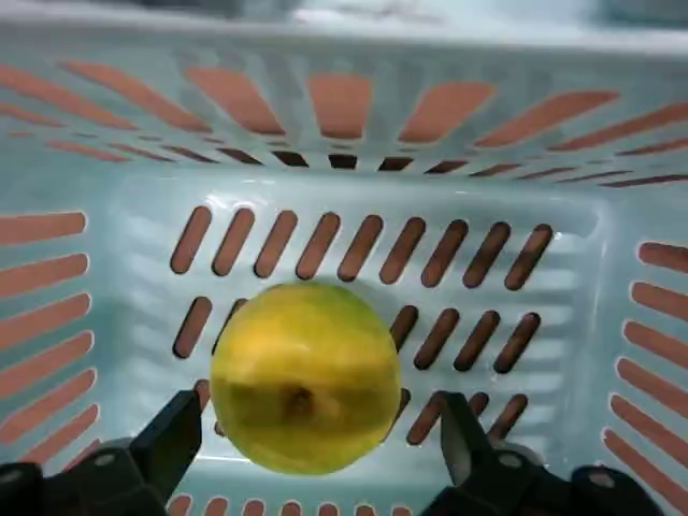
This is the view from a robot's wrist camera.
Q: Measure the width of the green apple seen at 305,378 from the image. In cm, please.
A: Approximately 7.7 centimetres
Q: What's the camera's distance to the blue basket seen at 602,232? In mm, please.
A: Approximately 210 millimetres
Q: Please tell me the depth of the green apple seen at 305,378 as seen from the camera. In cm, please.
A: Approximately 15.8 centimetres
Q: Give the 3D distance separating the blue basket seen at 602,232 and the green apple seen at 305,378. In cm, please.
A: Approximately 16.5 centimetres
